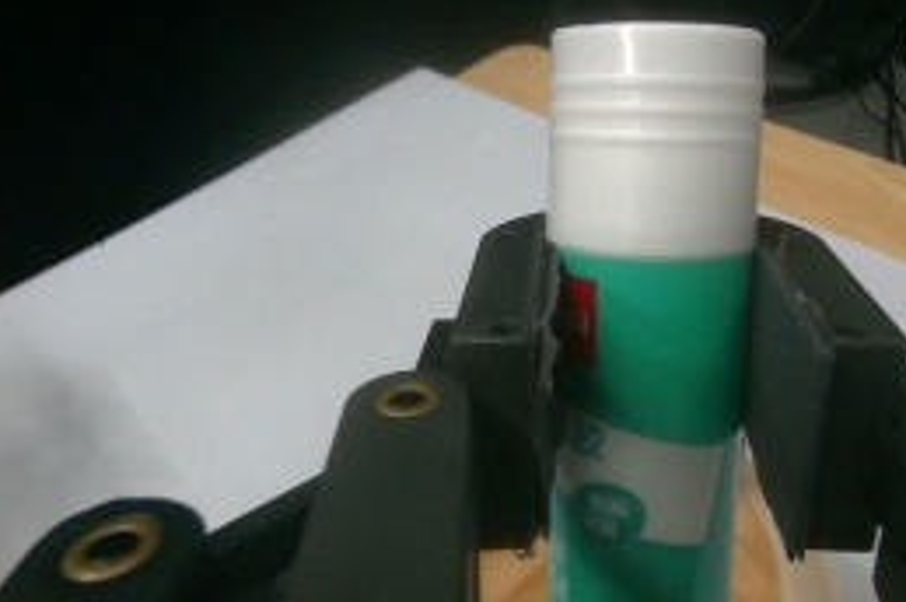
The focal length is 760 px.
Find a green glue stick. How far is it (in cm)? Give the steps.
Pixel: (655, 110)
Endpoints: (564, 342), (743, 342)
Size in the image = 743 - 564 = 179 px
Real size ≈ 1.8 cm
Distance from the camera = focal length * real size / size in the image = 760 * 1.8 / 179 = 7.6 cm
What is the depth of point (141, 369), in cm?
37.0
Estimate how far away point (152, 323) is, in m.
0.395
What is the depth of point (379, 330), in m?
0.369
